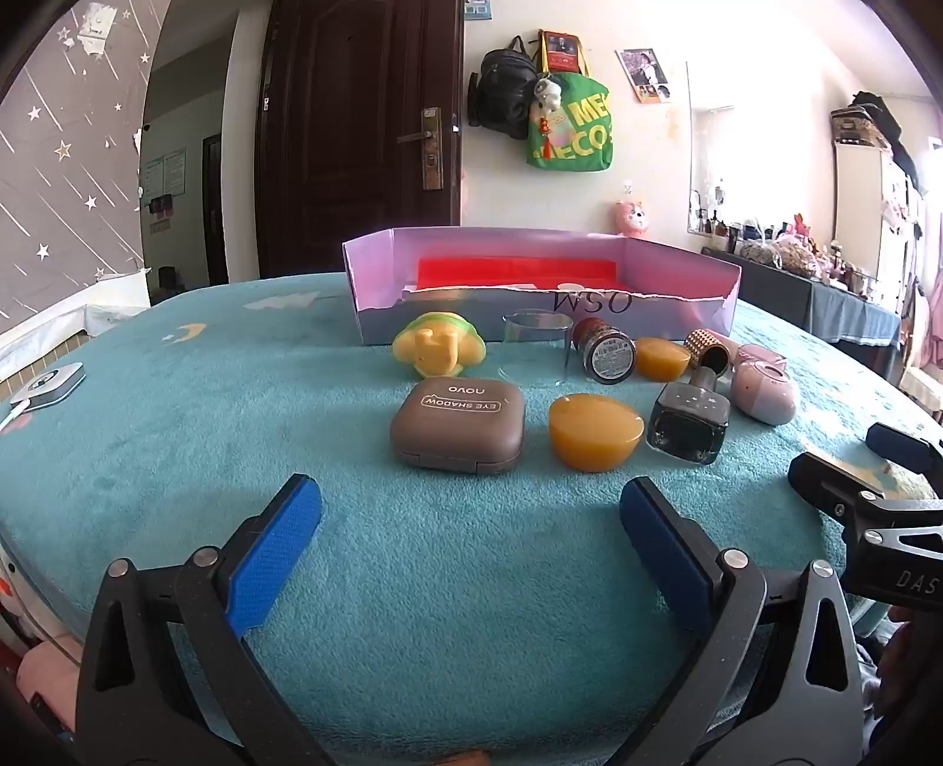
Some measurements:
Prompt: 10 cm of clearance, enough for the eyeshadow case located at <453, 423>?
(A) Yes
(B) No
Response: A

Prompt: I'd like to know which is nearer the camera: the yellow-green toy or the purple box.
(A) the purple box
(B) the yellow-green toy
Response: B

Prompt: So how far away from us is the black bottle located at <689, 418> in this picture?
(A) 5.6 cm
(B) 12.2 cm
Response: B

